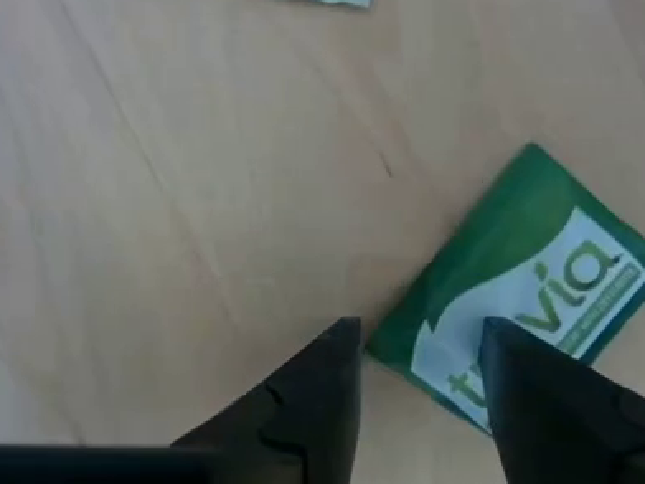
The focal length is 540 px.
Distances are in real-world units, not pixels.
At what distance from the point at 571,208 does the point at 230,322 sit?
7.0cm

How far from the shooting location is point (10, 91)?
103 mm

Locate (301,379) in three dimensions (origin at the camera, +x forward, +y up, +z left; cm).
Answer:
(7.6, -1.9, 0.3)

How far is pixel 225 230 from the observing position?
0.104m

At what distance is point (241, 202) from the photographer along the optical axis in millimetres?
104

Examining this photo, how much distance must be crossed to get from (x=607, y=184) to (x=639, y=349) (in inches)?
1.34

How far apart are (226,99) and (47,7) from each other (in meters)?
0.037

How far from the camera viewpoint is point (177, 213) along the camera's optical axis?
0.342ft

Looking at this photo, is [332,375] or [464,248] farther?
[464,248]

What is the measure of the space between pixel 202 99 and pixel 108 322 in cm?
4.7

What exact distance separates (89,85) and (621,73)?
100 millimetres

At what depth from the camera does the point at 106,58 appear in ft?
0.334

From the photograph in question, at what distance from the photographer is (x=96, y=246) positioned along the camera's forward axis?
0.347ft

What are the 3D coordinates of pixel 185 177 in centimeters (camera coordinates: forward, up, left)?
(10.4, 1.2, 2.6)

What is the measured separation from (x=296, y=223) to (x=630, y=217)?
0.214ft

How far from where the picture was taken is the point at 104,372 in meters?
0.109

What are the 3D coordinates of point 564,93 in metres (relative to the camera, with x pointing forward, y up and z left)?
(0.098, 0.028, -0.046)

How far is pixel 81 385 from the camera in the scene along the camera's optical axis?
10.9cm

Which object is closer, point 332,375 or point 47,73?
point 332,375

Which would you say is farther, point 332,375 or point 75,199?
point 75,199

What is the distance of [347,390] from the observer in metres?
0.084
